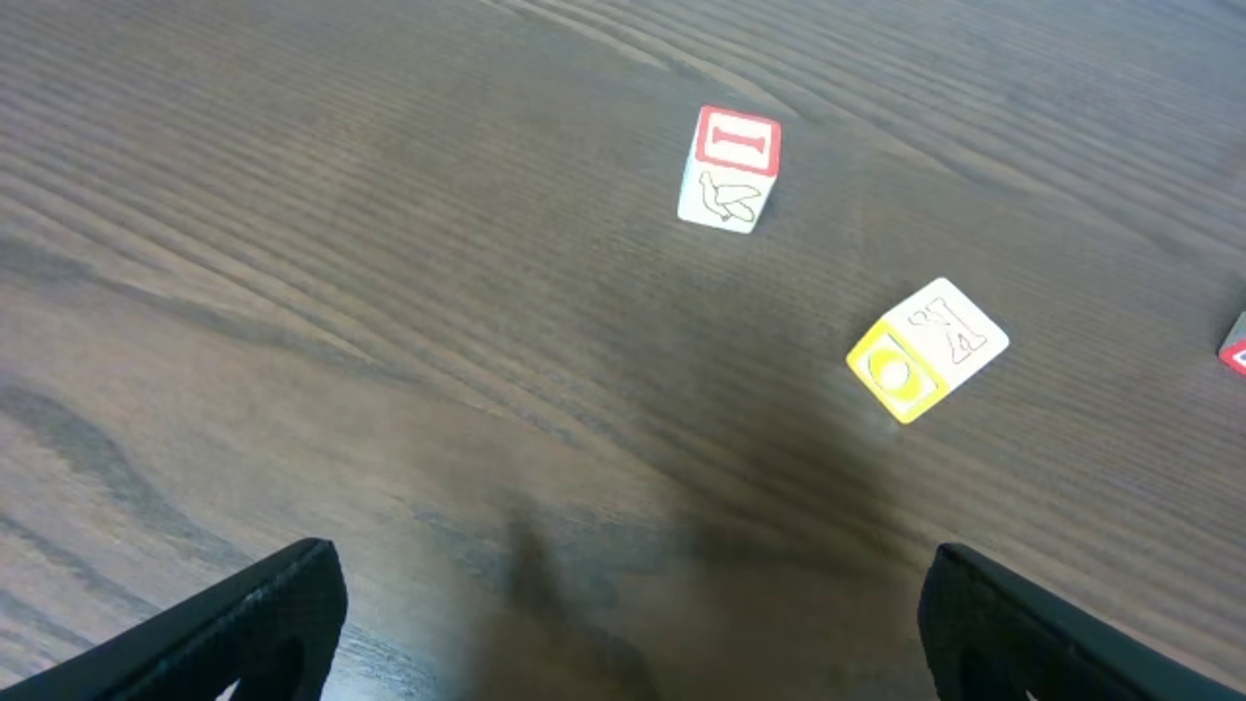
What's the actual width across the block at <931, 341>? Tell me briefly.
0.041 meters
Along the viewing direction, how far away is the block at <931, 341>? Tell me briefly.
I'd say 0.190 meters.
